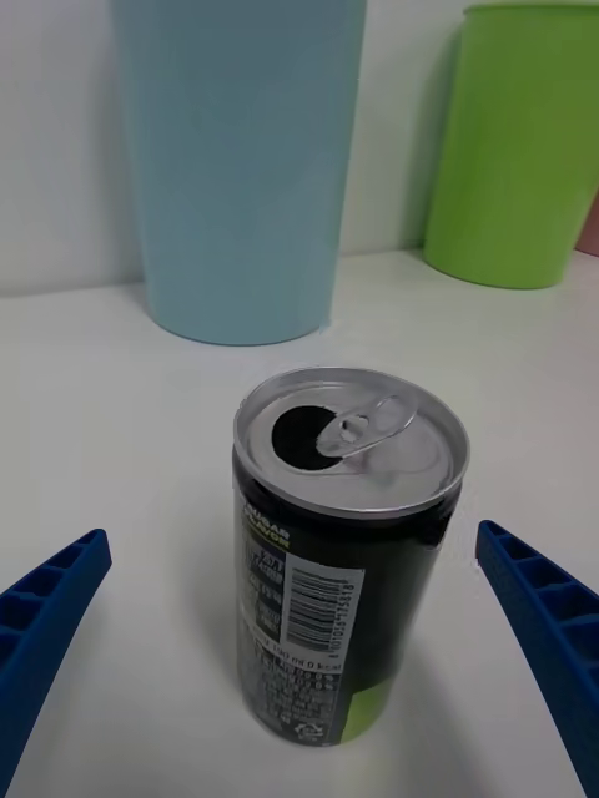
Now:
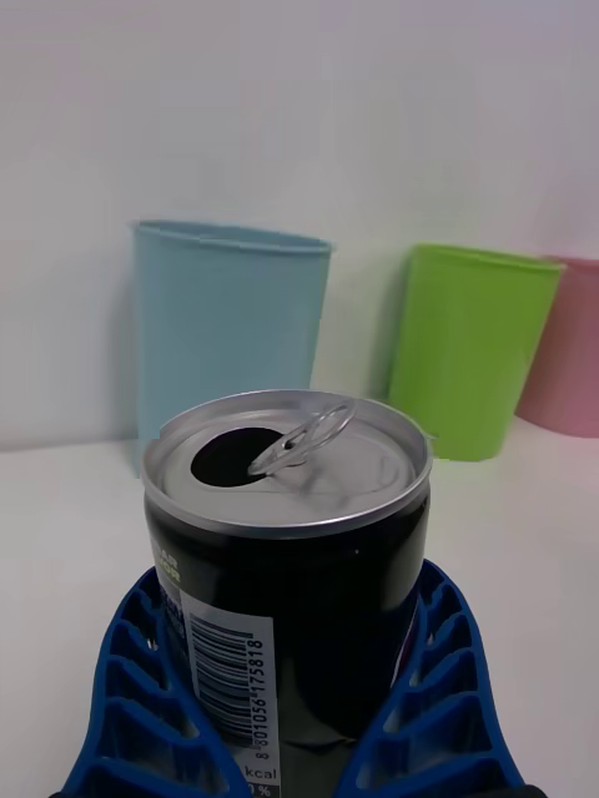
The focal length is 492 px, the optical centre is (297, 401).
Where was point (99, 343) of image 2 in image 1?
[81, 156]
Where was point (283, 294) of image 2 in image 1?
[316, 20]
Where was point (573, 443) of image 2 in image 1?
out of view
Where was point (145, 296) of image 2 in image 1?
[126, 45]
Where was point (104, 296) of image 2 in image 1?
[78, 87]
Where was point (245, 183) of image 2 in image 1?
out of view
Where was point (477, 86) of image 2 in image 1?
out of view
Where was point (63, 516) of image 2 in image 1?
[64, 359]
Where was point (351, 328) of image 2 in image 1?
[387, 137]
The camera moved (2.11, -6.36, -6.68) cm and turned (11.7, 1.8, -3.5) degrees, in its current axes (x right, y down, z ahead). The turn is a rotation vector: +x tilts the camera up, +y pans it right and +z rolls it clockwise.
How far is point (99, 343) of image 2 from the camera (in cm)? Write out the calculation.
Same point in image 1: (81, 156)
Lens distortion: small
Corrected for the turn = (81, 156) rotated by (-11.7, -1.8, 3.5) degrees = (91, 257)
Shift in y = 257 - 343 = -86 px
Pixels from centre = 257 - 401 = -144 px
Depth = (focal length * move down - pixels from centre * move ahead) / shift = (492 * (-6.36) - (-144) * (-6.68)) / (-86) = (-3129.12 - 961.92) / (-86) = -4091.04 / (-86) = 47.6 cm
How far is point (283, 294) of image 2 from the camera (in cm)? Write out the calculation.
Same point in image 1: (316, 20)
Lens distortion: small
Corrected for the turn = (316, 20) rotated by (-11.7, -1.8, 3.5) degrees = (317, 162)
Shift in y = 162 - 294 = -132 px
Pixels from centre = 162 - 401 = -239 px
Depth = (focal length * move down - pixels from centre * move ahead) / shift = (492 * (-6.36) - (-239) * (-6.68)) / (-132) = (-3129.12 - 1596.52) / (-132) = -4725.64 / (-132) = 35.8 cm
